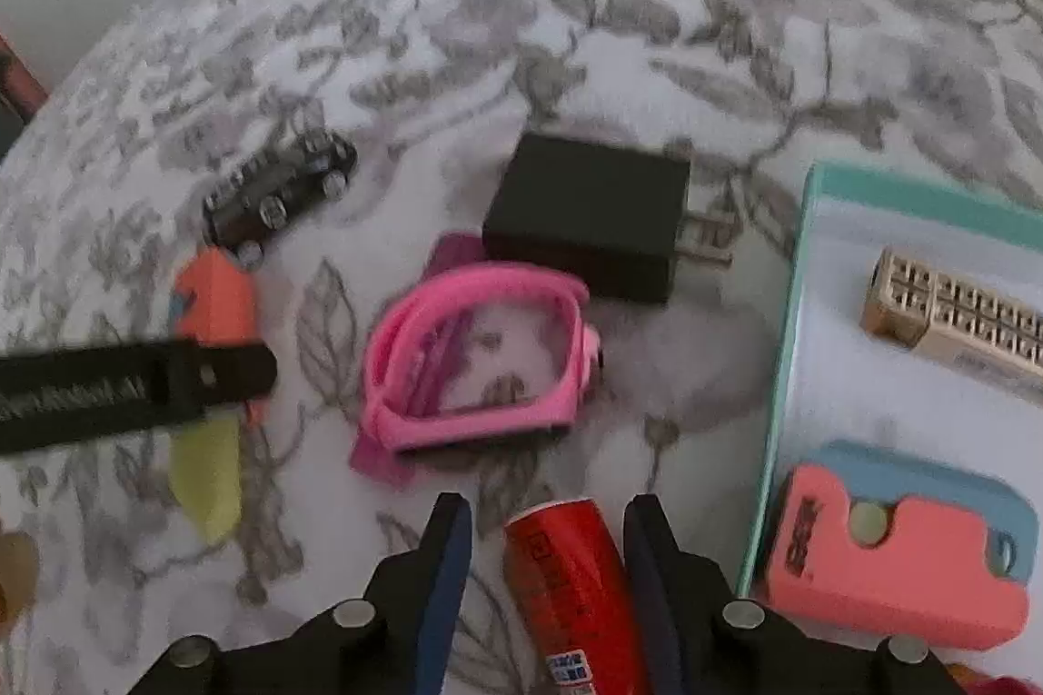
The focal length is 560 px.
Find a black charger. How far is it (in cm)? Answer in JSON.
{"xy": [587, 223], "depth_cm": 14.3}
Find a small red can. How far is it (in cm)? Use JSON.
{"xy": [578, 613], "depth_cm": 10.1}
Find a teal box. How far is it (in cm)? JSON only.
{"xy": [787, 359], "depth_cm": 11.3}
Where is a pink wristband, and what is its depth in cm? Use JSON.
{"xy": [478, 359], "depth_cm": 16.5}
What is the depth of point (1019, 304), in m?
0.114
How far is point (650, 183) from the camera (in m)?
0.145
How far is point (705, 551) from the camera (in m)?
0.130
